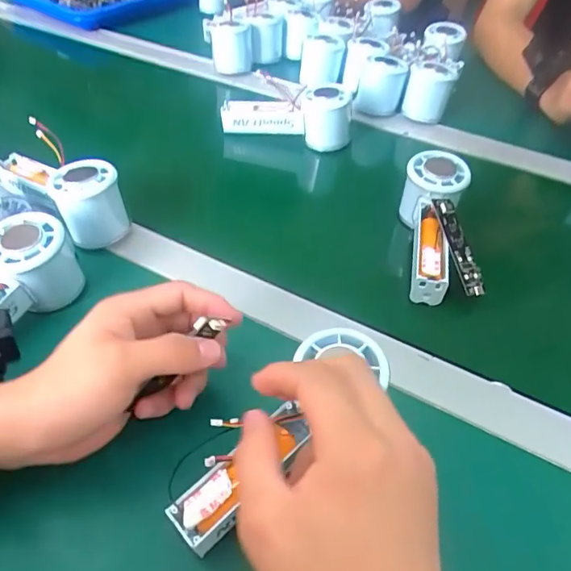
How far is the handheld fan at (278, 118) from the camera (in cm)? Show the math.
Edge pixels: (222, 131), (352, 110)
True span ≈ 15.7 cm
Apparent span = √((352 − 222)² + (131 − 110)²) = 132 px
Focal length ≈ 490 px
Distance from the camera = focal length × true span / apparent span = 490 × 15.7 / 132 = 58.3 cm
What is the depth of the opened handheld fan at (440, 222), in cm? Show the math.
Edge pixels: (421, 151), (438, 305)
True span ≈ 14.2 cm
Apparent span = √((438 − 421)² + (305 − 151)²) = 155 px
Distance from the camera = focal length × true span / apparent span = 490 × 14.2 / 155 = 44.9 cm
